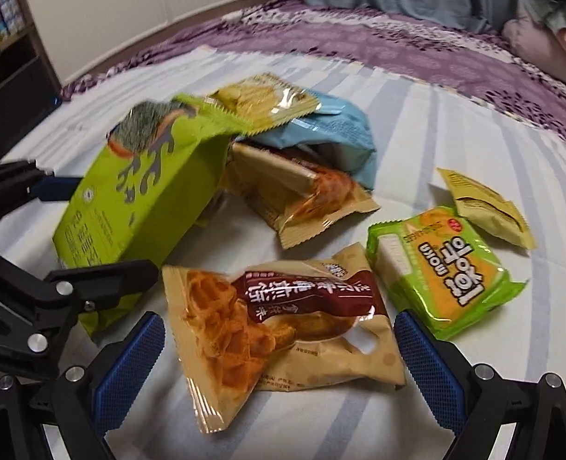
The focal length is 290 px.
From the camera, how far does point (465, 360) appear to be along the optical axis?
69mm

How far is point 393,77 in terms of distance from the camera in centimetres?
49.9

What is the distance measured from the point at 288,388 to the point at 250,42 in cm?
88.5

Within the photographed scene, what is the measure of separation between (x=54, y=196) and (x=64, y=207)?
98mm

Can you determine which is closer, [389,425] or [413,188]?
[389,425]

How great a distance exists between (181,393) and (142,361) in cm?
4.3

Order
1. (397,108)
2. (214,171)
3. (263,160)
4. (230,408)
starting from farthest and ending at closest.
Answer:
1. (397,108)
2. (263,160)
3. (214,171)
4. (230,408)

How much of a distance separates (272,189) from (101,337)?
0.451 ft

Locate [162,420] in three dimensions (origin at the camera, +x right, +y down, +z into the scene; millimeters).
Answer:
(-57, 90, 104)

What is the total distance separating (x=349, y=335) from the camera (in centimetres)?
10.3

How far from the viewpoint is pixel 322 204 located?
150 millimetres

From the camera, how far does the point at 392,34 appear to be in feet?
2.41

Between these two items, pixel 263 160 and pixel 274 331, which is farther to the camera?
pixel 263 160

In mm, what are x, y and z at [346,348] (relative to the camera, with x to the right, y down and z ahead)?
(25, 46, 103)

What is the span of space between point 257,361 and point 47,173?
0.572ft

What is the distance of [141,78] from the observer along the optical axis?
0.47 meters

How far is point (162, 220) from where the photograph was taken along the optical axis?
128 mm

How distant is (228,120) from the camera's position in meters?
0.13

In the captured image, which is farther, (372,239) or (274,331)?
(372,239)

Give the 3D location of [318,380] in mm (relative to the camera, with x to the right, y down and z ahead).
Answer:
(15, 61, 105)

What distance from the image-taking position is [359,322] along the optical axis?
0.10 metres

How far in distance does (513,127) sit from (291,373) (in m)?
0.41

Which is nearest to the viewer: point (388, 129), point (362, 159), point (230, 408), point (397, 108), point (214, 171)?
point (230, 408)
